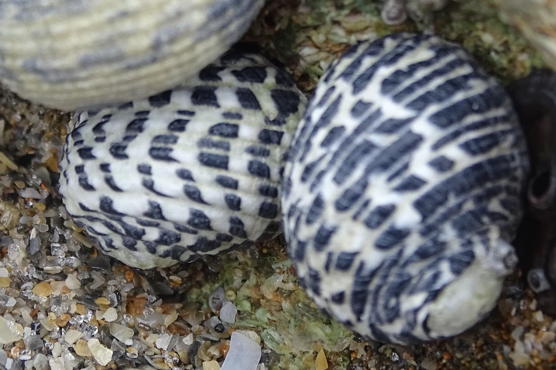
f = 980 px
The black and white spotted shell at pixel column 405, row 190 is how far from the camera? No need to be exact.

approximately 2 inches

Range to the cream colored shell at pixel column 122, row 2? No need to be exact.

approximately 2 inches

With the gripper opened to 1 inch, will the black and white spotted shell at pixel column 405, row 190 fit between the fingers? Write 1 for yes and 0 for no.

1

